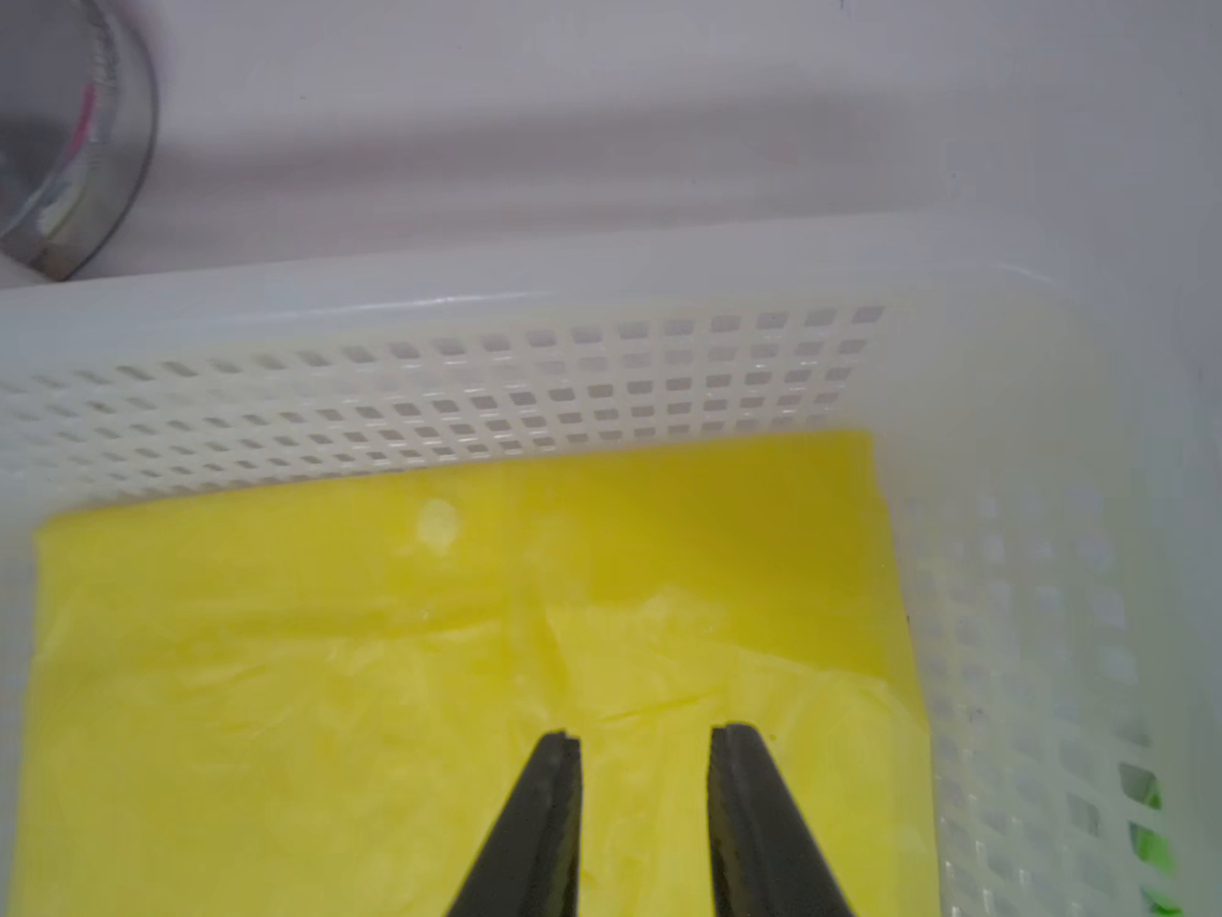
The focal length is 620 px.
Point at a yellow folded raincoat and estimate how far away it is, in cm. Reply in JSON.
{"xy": [346, 682], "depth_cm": 19.8}
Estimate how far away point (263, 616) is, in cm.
20.1
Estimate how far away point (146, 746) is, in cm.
19.6
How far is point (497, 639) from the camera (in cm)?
19.9
